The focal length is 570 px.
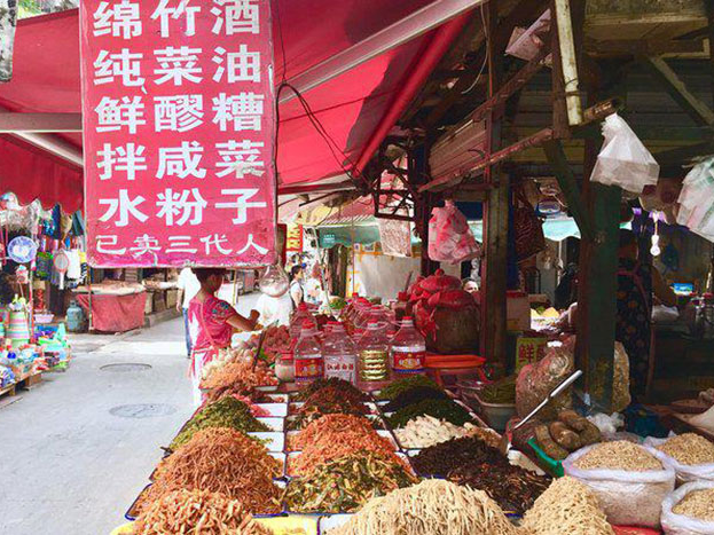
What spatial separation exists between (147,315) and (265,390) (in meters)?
16.6

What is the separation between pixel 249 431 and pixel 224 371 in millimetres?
1688

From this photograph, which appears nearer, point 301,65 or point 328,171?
point 301,65

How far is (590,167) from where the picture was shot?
3.06m

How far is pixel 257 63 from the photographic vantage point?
227 cm

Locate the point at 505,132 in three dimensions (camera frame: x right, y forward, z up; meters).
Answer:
(1.04, 4.03, 0.95)

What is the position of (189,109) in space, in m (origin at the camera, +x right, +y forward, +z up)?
(-0.68, 2.28, 0.64)

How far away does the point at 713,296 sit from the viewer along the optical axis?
894cm

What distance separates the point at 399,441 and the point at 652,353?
11.6ft

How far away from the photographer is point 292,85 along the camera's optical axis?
3.01 meters

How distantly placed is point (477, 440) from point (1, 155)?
3.82 meters

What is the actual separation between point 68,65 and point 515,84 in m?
2.34

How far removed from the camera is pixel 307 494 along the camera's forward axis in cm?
247

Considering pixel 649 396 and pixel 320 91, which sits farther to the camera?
pixel 649 396

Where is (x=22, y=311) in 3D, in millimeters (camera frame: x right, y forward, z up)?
(-6531, 10950, -851)

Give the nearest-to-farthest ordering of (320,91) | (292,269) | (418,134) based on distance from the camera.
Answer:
1. (320,91)
2. (418,134)
3. (292,269)

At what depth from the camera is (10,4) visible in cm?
193

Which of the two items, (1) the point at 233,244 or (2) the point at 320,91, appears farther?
(2) the point at 320,91

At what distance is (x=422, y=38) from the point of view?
10.3 ft

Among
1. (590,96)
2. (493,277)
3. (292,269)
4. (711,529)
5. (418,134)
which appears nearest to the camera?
(711,529)

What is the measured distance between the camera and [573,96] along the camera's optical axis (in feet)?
7.23

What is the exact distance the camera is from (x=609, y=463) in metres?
2.37

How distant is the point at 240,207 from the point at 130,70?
0.71 metres
